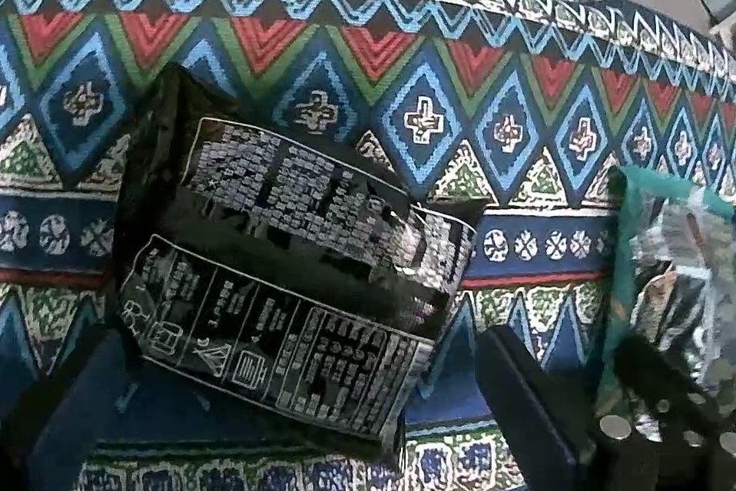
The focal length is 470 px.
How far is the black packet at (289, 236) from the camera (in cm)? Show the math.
Physical size: about 7.0 cm
Edges: (220, 391), (331, 143)
Apparent size = sqrt((331 - 220)^2 + (391 - 143)^2) = 272 px
Distance = focal length * physical size / apparent size = 470 * 7.0 / 272 = 12.1 cm
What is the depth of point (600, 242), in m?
0.162
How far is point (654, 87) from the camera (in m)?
0.165
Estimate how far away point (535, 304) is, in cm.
15.5
